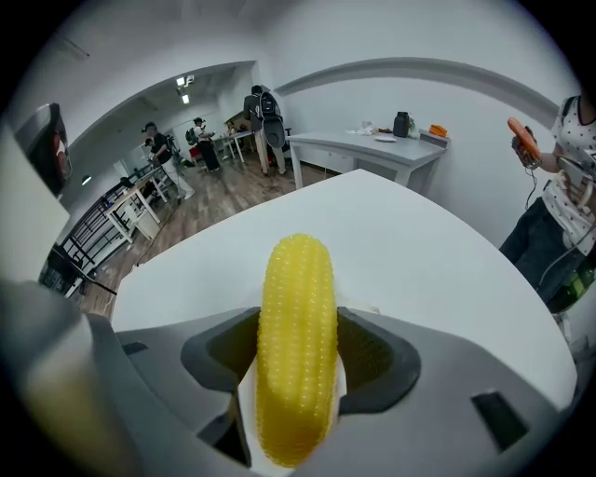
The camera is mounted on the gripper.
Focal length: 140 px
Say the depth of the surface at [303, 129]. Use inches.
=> Approx. 85.4 inches
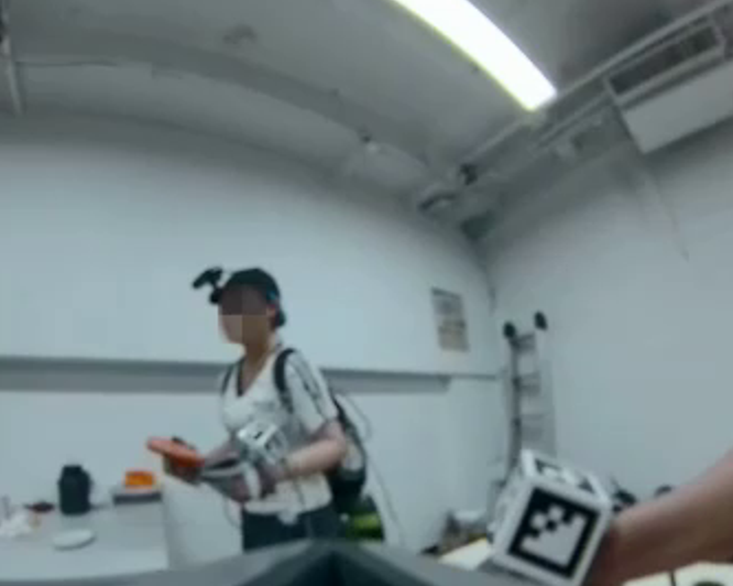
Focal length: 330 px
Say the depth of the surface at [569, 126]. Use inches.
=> Approx. 98.7 inches
